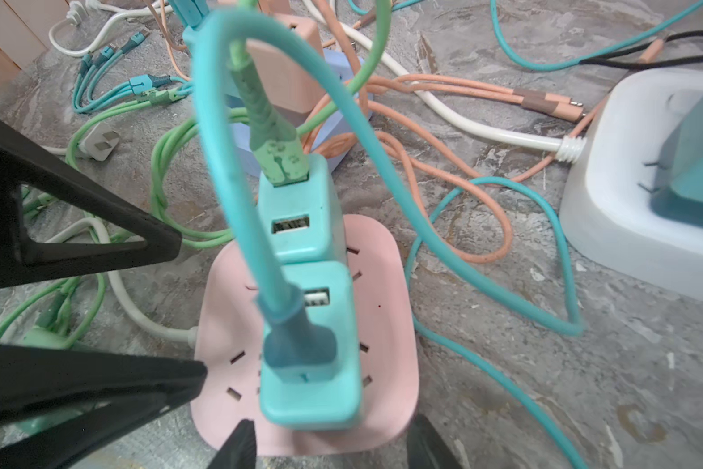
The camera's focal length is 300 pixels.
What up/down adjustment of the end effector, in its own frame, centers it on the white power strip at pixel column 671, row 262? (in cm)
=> 3.4 centimeters up
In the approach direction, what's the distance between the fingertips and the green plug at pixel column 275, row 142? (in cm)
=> 3.3 centimeters
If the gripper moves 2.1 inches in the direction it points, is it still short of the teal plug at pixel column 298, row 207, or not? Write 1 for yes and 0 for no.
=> 0
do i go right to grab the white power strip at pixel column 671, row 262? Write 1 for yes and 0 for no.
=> 1
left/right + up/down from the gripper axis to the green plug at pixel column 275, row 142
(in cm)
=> 1.3 centimeters left / 7.7 centimeters up
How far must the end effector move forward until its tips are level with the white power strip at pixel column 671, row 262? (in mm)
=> 42 millimeters
